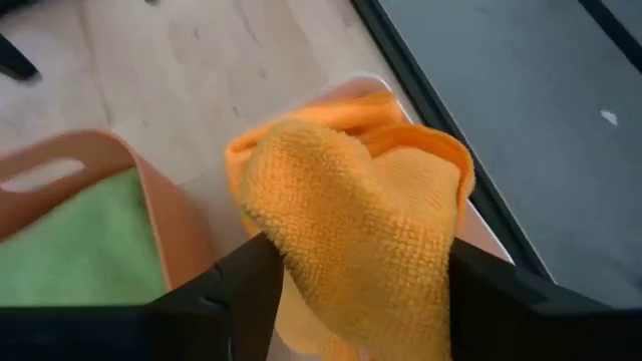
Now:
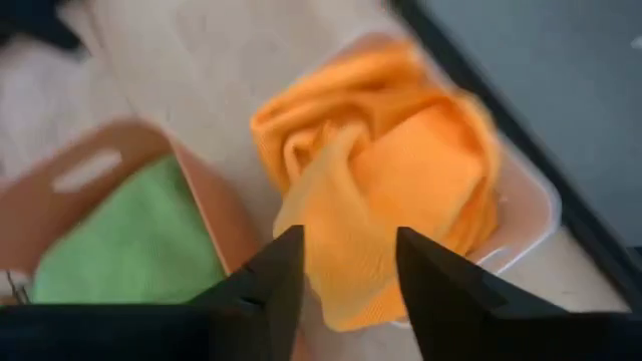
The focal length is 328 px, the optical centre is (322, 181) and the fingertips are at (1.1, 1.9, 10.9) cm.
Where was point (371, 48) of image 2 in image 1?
[356, 98]
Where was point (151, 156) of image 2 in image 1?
[114, 170]
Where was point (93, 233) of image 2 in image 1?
[39, 239]
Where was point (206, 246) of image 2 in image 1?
[155, 267]
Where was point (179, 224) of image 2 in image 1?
[130, 240]
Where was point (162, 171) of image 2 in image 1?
[123, 188]
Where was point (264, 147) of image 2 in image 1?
[234, 178]
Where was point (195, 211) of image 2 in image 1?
[149, 229]
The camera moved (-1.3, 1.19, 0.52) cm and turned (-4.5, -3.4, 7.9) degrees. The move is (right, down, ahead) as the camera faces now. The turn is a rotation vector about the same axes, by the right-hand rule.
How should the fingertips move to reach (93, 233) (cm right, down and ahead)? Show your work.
Match in image 1: (39, 239)
Lens distortion: small, but the parallax is too slight for a reliable depth
Depth ~ 26.7 cm
Right of the camera ~ -18.9 cm
Down from the camera ~ 4.2 cm
From the fingertips = (right, down, depth) - fingertips = (-18.9, 4.2, 26.7) - (1.1, 1.9, 10.9) = (-20.0, 2.3, 15.8) cm
Is that point where the fingertips would close? no
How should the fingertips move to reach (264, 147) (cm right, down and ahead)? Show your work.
Match in image 1: (234, 178)
Lens distortion: small
With the camera's turn undone = (234, 178) rotated by (4.5, 3.4, -7.9) degrees = (253, 163)
Shift in y = 163 - 147 = 16 px
Pixels from centre = 163 - 181 = -18 px
Depth = (focal length * move down - pixels from centre * move ahead) / shift = (328 * 1.19 - (-18) * 0.52) / 16 = (390.32 - (-9.36)) / 16 = 399.68 / 16 = 25.0 cm
Right of the camera = (x - centre x) * depth / focal length = (264 - 322) * 25.0 / 328 = -4.4 cm
Down from the camera = (y - centre y) * depth / focal length = (147 - 181) * 25.0 / 328 = -2.6 cm
From the fingertips = (right, down, depth) - fingertips = (-4.4, -2.6, 25.0) - (1.1, 1.9, 10.9) = (-5.5, -4.5, 14.1) cm
Is that point where the fingertips would close? no
